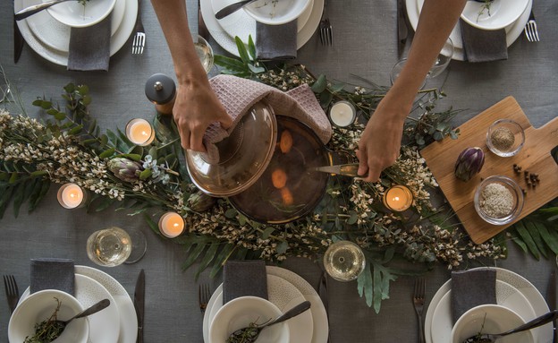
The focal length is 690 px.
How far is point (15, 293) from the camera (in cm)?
153.0
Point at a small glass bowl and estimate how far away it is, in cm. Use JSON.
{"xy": [491, 200], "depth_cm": 150.9}
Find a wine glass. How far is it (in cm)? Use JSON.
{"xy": [115, 246], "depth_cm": 153.8}
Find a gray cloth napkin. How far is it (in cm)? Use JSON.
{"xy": [472, 290], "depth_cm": 149.2}
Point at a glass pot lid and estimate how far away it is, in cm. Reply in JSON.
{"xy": [237, 155], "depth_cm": 119.1}
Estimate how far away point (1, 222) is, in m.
1.566
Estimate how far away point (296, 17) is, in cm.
150.2
